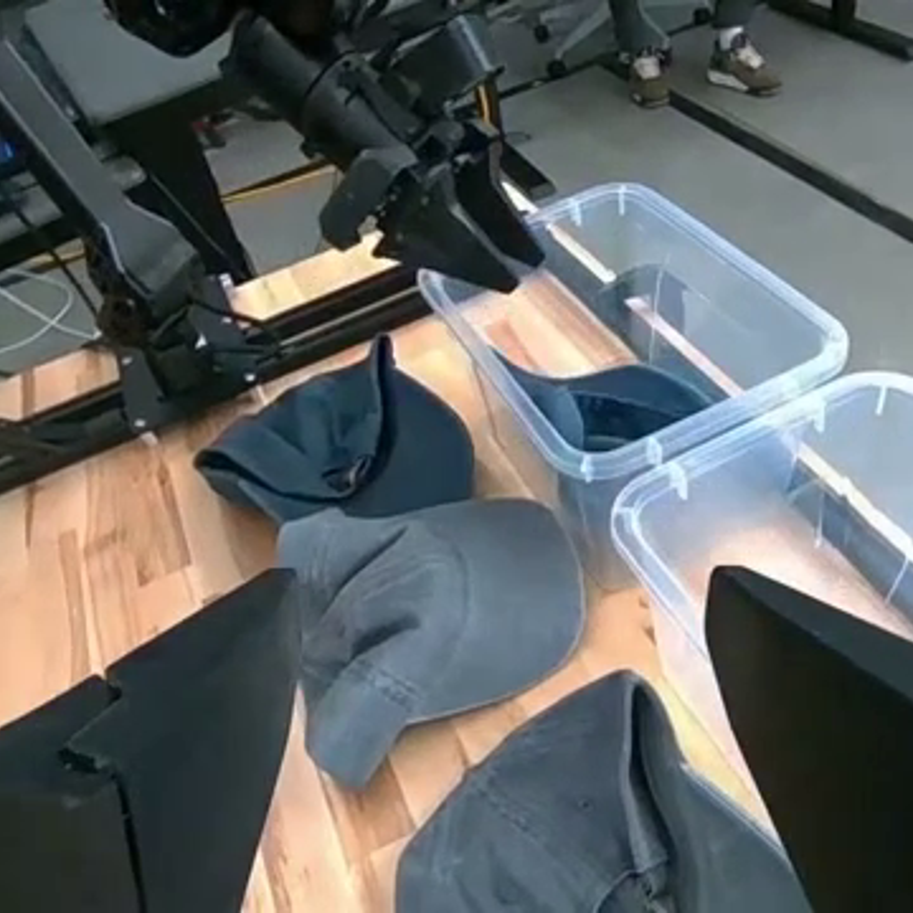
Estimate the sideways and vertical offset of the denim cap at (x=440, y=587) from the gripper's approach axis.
Left: 0.5 inches; down: 7.7 inches

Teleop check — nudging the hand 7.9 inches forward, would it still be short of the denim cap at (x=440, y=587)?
Yes

